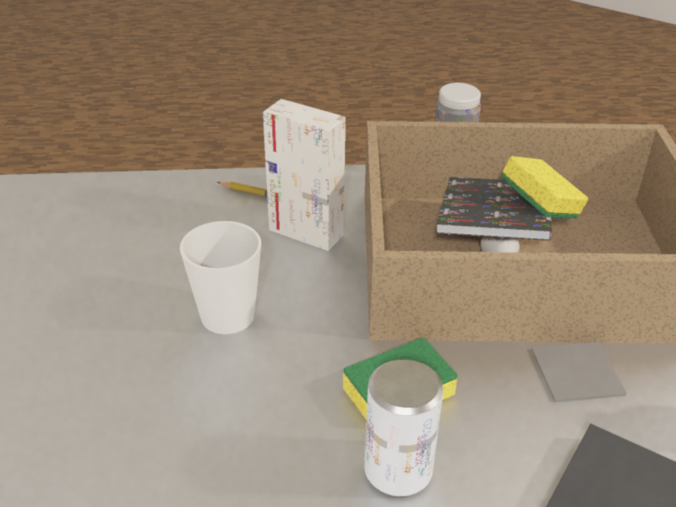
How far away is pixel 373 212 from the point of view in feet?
3.03

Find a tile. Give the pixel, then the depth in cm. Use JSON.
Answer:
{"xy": [578, 372], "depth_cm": 88.8}

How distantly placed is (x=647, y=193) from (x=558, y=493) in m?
0.53

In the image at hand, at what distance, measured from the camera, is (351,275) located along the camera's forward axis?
1.02 meters

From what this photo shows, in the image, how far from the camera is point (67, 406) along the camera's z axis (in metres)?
0.85

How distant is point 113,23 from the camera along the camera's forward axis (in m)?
3.88

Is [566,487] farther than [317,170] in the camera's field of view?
No

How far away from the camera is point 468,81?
3.42 metres

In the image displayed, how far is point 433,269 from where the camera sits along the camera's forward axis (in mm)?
866

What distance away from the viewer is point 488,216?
3.147ft

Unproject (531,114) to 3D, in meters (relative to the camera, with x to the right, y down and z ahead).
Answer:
(0.762, -0.549, 3.195)

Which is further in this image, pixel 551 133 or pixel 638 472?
pixel 551 133

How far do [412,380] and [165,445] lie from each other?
268 millimetres

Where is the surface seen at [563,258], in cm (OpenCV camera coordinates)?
(23.9, 0.6, 85.9)

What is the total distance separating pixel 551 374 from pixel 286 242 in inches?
15.26

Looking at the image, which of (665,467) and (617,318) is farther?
(617,318)

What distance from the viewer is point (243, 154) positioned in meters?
2.93

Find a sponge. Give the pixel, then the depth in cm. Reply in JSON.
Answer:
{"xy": [543, 188], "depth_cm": 95.5}

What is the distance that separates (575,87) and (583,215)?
2.44 metres
